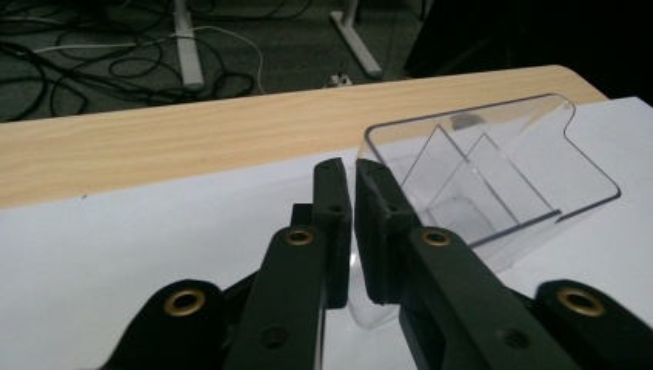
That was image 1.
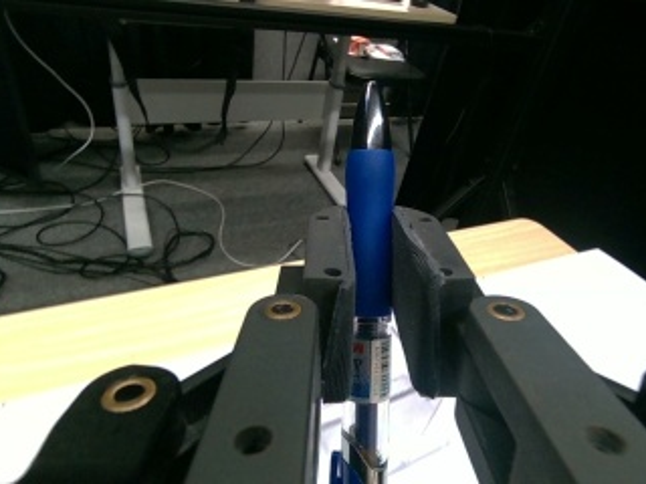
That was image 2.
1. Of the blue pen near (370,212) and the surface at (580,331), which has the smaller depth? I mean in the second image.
the blue pen near (370,212)
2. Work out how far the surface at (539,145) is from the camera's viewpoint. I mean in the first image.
190 mm
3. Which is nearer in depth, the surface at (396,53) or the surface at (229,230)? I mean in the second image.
the surface at (229,230)
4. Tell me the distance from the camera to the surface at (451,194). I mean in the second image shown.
1393 mm
